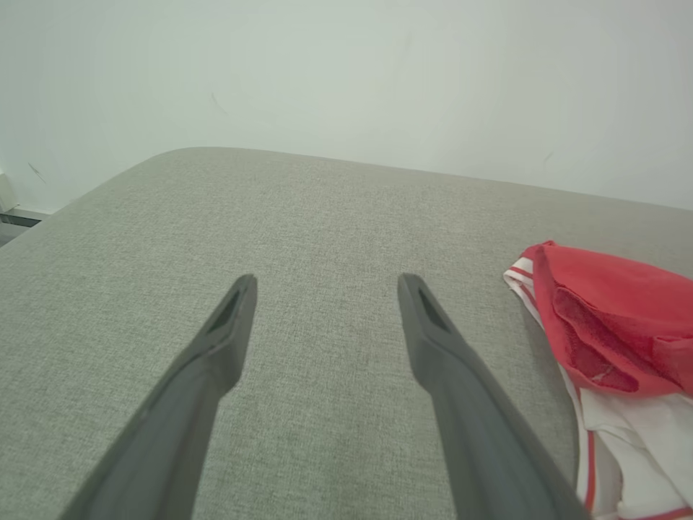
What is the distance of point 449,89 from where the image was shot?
1.906ft

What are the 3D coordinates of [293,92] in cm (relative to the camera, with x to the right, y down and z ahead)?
(-9.0, -28.5, 60.0)

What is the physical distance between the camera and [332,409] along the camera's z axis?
0.589ft

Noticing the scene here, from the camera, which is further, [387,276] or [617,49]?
[617,49]

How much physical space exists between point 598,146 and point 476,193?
35.7cm

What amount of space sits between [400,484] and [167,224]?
0.265 metres

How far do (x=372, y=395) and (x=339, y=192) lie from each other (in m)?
0.233

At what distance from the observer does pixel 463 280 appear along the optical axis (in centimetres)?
26.2

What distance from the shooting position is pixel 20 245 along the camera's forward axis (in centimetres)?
26.9

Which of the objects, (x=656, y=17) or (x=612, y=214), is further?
(x=656, y=17)

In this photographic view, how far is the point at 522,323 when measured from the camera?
9.20 inches

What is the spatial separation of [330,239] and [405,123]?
0.405m

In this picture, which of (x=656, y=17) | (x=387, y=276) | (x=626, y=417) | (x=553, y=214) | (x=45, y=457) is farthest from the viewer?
(x=656, y=17)

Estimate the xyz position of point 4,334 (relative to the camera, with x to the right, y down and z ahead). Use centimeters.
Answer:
(-21.2, 4.6, 19.5)

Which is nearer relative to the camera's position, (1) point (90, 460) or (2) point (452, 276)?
(1) point (90, 460)

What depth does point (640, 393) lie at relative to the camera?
0.172m

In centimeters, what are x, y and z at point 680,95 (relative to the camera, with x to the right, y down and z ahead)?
(51.2, -25.2, 54.8)

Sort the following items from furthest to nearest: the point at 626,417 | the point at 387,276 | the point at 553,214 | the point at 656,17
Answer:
the point at 656,17 → the point at 553,214 → the point at 387,276 → the point at 626,417

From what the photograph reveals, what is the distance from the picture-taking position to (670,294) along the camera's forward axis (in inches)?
8.66

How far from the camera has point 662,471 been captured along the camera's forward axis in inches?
6.17

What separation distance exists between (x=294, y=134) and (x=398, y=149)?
188mm

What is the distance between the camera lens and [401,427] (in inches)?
6.94

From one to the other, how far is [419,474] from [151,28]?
72.6cm
